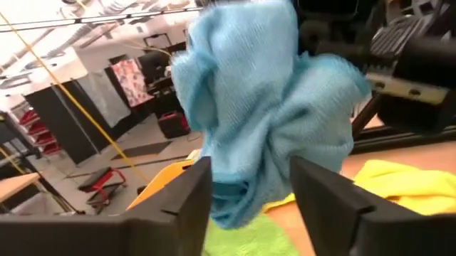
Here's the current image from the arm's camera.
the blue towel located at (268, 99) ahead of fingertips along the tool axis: 0.7 inches.
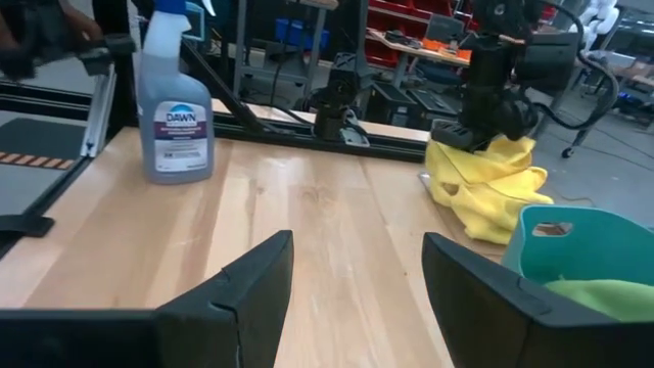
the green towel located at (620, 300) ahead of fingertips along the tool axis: 6.0 inches.
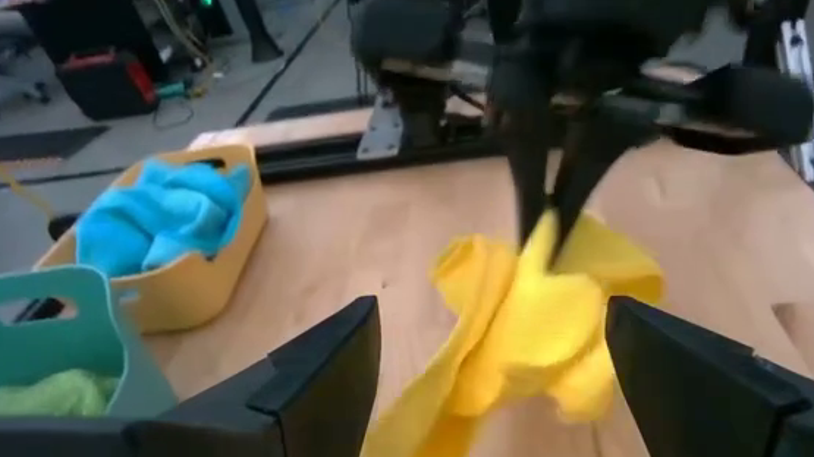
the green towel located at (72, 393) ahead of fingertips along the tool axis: 6.0 inches.
